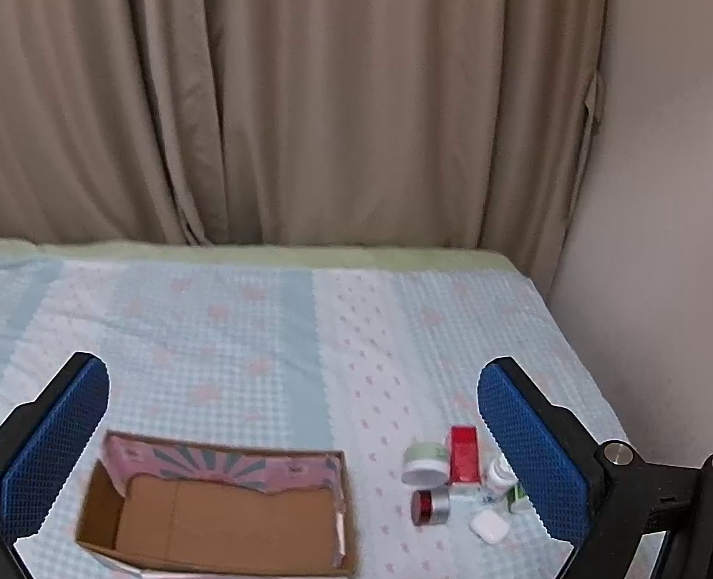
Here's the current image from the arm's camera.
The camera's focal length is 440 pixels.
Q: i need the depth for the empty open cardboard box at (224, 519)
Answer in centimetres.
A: Approximately 55.5 cm
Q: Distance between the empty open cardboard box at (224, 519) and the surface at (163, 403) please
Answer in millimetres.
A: Approximately 259 mm
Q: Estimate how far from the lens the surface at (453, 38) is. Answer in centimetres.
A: Approximately 83.8 cm
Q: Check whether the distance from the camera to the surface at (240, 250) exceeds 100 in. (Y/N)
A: N
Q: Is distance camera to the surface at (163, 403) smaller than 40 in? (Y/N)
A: Y
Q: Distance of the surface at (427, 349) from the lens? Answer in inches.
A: Approximately 36.2 in
